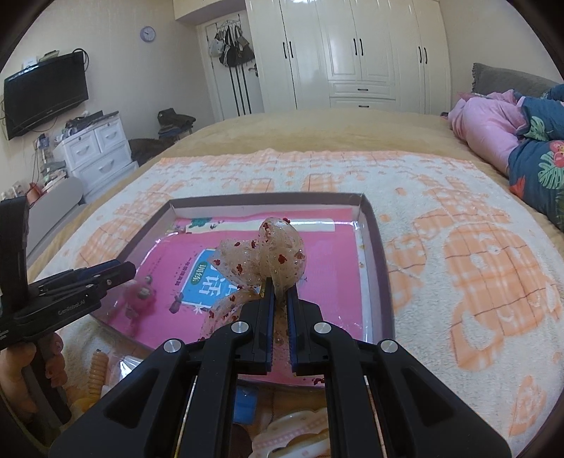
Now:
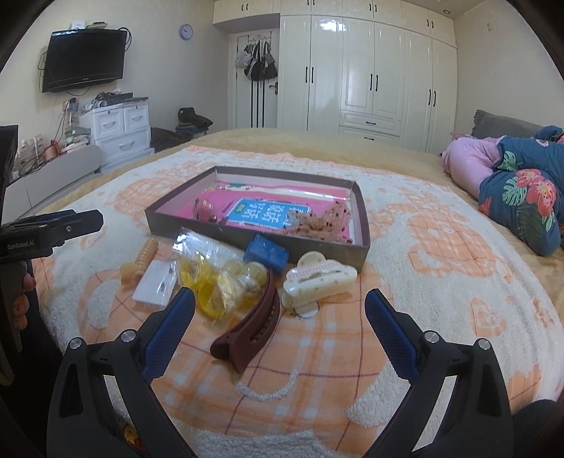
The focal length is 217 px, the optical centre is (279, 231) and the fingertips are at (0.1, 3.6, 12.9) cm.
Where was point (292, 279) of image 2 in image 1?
[260, 452]
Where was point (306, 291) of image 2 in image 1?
out of view
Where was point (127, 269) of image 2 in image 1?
[82, 400]
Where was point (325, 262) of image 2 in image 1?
[313, 417]
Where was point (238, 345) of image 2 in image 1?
out of view
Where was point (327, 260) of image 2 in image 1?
[316, 413]
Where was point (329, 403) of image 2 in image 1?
out of view
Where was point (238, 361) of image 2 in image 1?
out of view
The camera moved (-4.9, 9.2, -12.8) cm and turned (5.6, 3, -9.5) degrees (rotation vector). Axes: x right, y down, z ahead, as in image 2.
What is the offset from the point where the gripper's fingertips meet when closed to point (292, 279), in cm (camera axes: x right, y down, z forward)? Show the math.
Match in image 1: (260, 452)
Lens distortion: too large to triangulate
Estimated depth ≈ 19.0 cm
Right of the camera = (x - centre x) · depth / focal length = (292 - 279) · 19.0 / 217 = 1.1 cm
Down from the camera = (y - centre y) · depth / focal length = (279 - 231) · 19.0 / 217 = 4.2 cm
From the fingertips = (right, down, depth) - fingertips = (1.1, 4.2, 19.0) - (0.1, 3.6, 12.9) = (1.0, 0.6, 6.1) cm
Between the fingers? no
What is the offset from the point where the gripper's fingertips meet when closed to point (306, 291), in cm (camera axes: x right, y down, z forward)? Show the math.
Match in image 1: out of view, so can't triangulate
Estimated depth ≈ 18.0 cm
Right of the camera = (x - centre x) · depth / focal length = (306 - 279) · 18.0 / 217 = 2.2 cm
Down from the camera = (y - centre y) · depth / focal length = (291 - 231) · 18.0 / 217 = 5.0 cm
From the fingertips = (right, down, depth) - fingertips = (2.2, 5.0, 18.0) - (0.1, 3.6, 12.9) = (2.1, 1.4, 5.1) cm
Between the fingers? no
